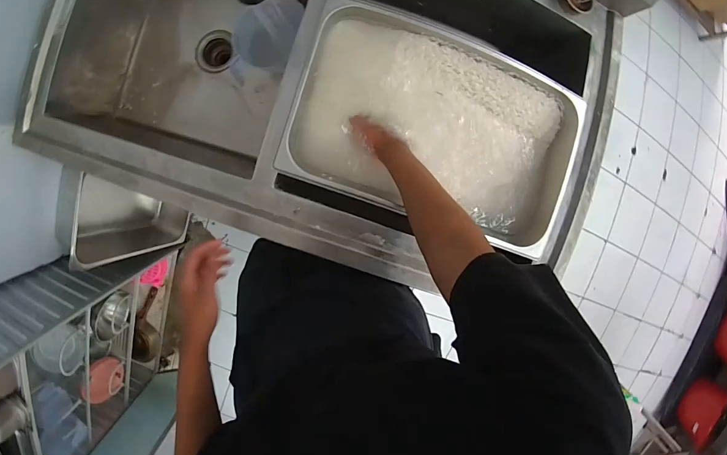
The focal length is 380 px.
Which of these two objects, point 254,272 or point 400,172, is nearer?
point 400,172

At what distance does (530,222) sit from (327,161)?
43.4cm

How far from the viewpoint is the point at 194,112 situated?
1.01m

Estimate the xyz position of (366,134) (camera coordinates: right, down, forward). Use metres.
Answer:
(0.007, -0.169, 0.673)

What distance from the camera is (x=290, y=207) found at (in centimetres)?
62.7

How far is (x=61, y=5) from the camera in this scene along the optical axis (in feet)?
1.62

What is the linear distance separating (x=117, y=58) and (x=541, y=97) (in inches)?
39.95

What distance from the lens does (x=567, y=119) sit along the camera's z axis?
64.6 centimetres

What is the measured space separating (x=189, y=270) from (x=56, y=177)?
65.0 centimetres

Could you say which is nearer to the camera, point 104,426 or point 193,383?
point 193,383

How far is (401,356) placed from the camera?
54.2 centimetres

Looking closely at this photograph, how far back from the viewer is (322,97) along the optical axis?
0.66 meters

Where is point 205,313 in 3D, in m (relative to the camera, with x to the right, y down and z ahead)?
(-0.221, 0.126, 0.491)

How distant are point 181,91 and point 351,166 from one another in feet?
2.26

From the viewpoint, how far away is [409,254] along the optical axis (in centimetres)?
66.1

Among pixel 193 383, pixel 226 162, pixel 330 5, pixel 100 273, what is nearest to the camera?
pixel 193 383

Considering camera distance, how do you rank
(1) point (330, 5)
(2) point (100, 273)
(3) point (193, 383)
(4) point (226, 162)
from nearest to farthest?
(3) point (193, 383), (1) point (330, 5), (4) point (226, 162), (2) point (100, 273)

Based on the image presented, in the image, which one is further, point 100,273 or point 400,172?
point 100,273

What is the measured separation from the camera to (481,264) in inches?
15.32

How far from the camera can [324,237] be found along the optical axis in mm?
636

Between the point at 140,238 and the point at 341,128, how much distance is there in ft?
2.98

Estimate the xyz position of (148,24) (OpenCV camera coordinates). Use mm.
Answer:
(-575, -573, 805)

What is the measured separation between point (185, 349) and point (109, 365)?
976 millimetres
